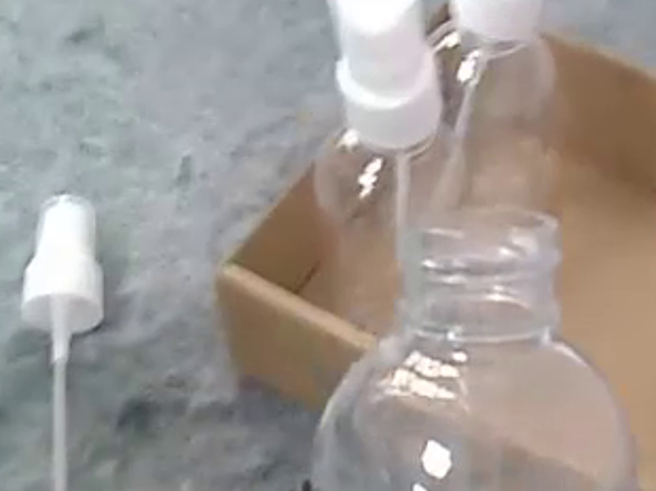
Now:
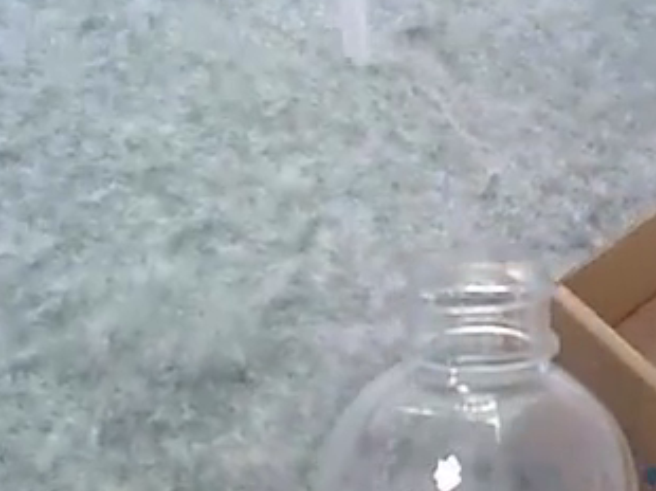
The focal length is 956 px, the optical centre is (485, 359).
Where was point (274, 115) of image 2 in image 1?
out of view
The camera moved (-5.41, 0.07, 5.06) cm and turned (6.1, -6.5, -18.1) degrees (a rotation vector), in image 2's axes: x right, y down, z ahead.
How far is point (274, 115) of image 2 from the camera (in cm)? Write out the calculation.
Match in image 1: out of view, so can't triangulate
Depth by eye ≈ 34.8 cm
